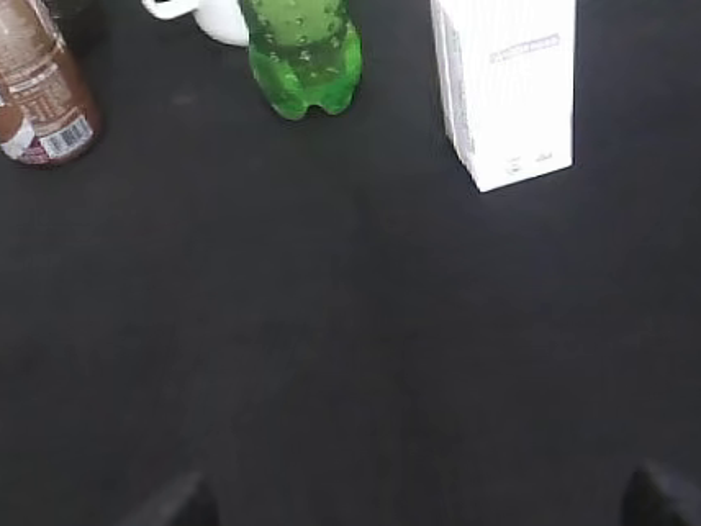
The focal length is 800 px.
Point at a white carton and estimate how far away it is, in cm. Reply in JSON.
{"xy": [505, 49], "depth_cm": 33.8}
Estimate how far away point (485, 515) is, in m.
0.29
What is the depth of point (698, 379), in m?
0.31
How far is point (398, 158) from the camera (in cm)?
40.2
